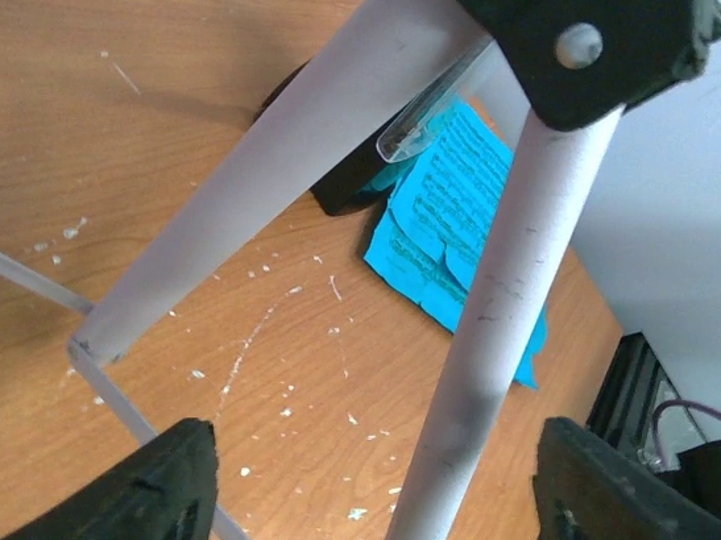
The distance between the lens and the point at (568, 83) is 7.7 cm.
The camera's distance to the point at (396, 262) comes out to 41.5 cm.
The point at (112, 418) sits 23.6 cm from the camera.
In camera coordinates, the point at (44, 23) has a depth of 29.8 cm.
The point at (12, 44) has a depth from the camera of 28.0 cm.
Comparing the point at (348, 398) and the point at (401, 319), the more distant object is the point at (401, 319).
